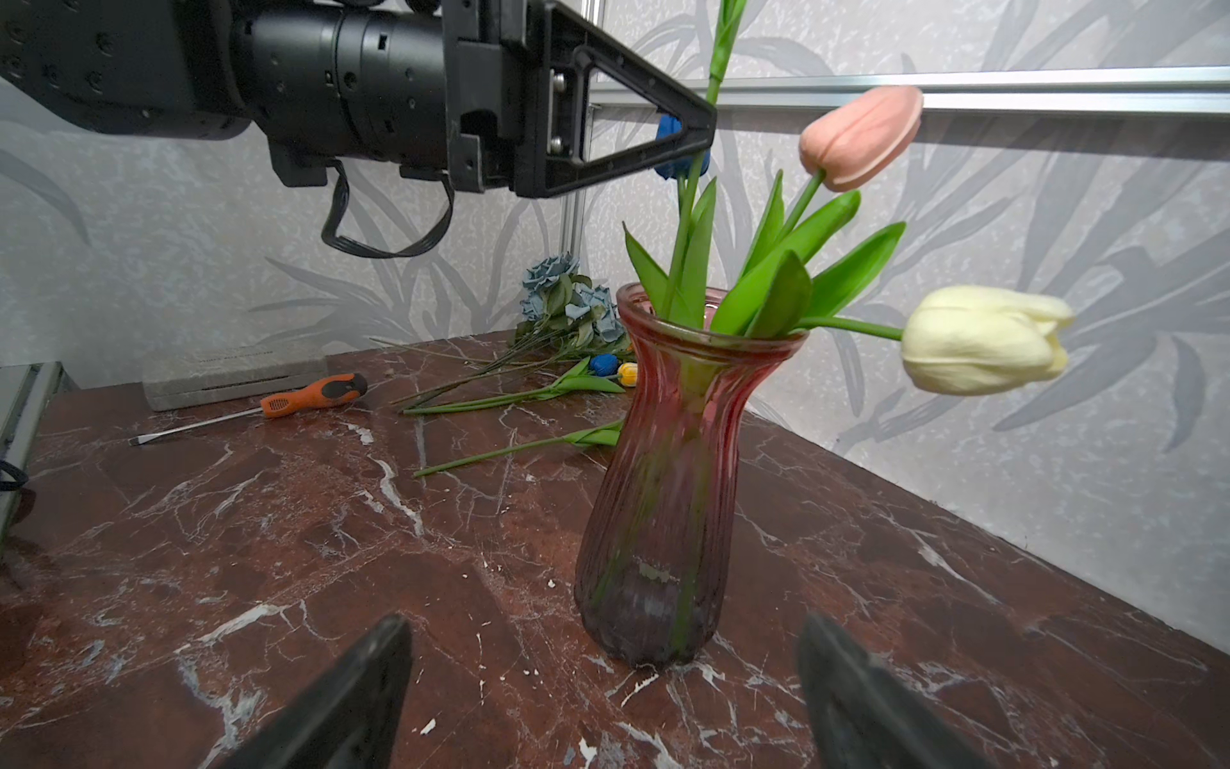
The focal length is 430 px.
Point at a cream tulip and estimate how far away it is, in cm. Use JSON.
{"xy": [984, 341], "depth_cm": 13.8}
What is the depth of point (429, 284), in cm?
76.0
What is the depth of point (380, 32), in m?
0.174
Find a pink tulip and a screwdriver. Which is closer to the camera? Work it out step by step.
Pink tulip: pixel (860, 132), depth: about 18.0 cm
Screwdriver: pixel (312, 392), depth: about 47.7 cm
Depths: 18.0 < 47.7
Closer: pink tulip
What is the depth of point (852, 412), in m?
0.581
